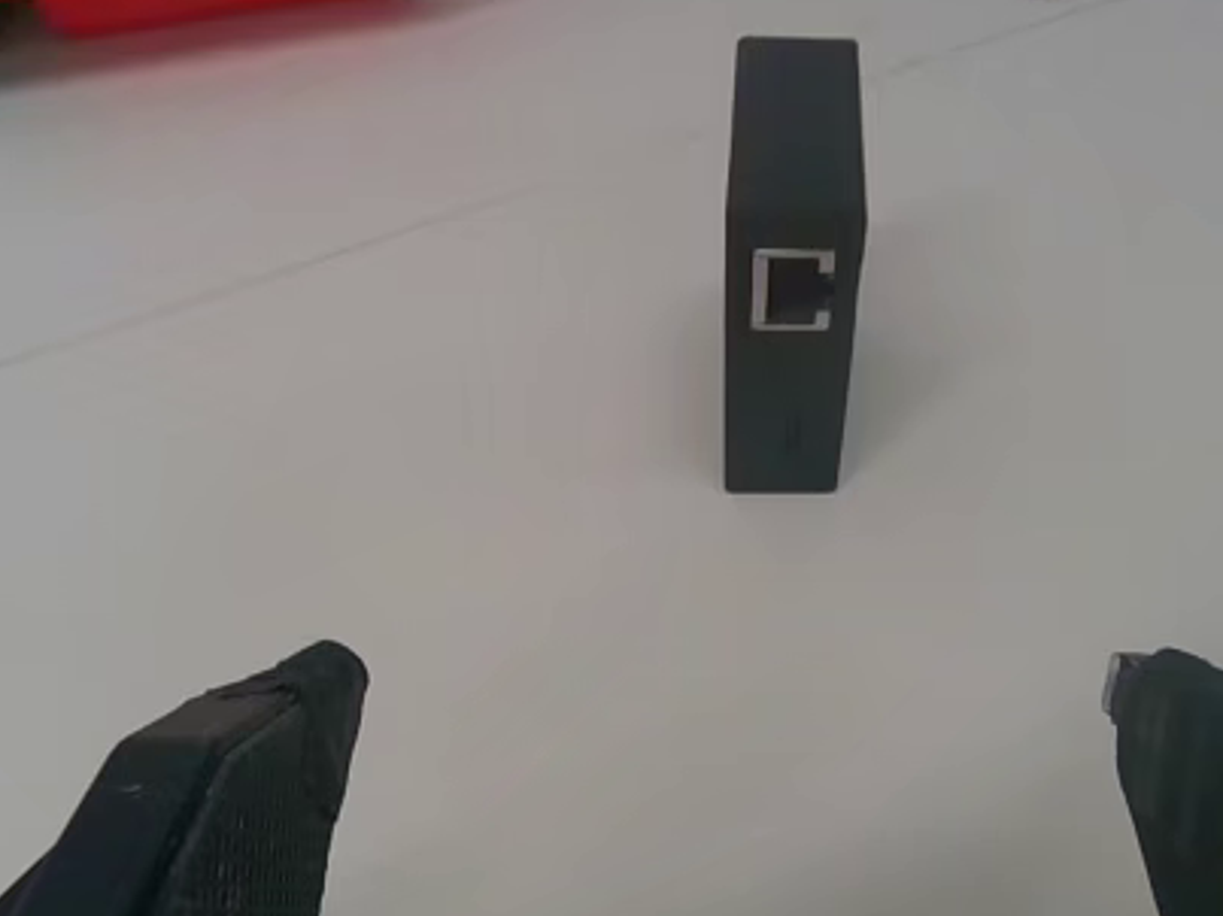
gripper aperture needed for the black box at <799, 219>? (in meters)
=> ~0.019 meters.
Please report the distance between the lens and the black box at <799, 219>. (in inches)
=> ~6.7 inches.
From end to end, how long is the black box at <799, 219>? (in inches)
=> ~2.9 inches.
